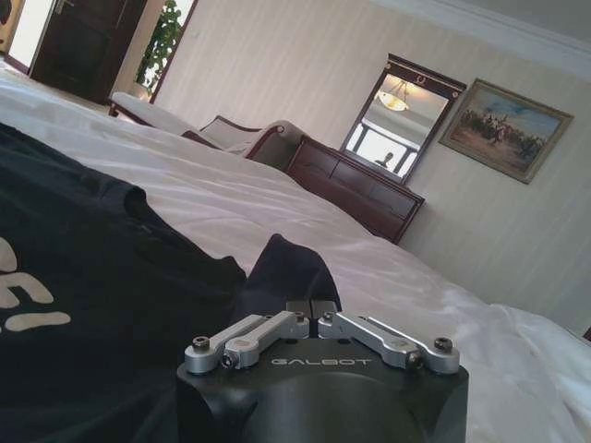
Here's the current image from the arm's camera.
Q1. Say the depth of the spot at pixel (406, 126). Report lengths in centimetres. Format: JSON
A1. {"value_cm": 325.1}

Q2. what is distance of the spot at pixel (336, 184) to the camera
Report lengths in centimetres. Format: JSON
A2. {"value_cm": 303.4}

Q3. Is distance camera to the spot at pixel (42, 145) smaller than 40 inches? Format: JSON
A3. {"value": true}

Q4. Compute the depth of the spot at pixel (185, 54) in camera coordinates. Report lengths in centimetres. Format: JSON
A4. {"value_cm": 413.7}

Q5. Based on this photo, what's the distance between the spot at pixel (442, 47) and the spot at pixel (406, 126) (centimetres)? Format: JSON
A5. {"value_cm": 74.9}

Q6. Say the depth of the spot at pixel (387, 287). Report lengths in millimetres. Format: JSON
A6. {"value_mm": 708}

